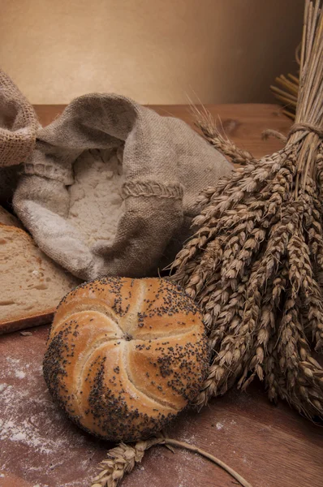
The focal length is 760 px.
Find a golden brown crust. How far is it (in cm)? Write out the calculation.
Position in the image: (125, 355)
Edges: (73, 419), (182, 290)
Size in pixels = sqrt((182 - 73)**2 + (419 - 290)**2) = 169 px
True size ~ 10.0 cm
Distance from the camera = focal length * true size / size in pixels = 760 * 10.0 / 169 = 45.0 cm
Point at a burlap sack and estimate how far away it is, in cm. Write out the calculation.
Position in the image: (142, 187)
Edges: (25, 226), (208, 144)
Size in pixels = sqrt((208 - 25)**2 + (226 - 144)**2) = 201 px
True size ~ 14.6 cm
Distance from the camera = focal length * true size / size in pixels = 760 * 14.6 / 201 = 55.2 cm
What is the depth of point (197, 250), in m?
0.494
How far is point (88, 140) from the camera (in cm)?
57.5
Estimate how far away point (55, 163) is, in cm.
57.8
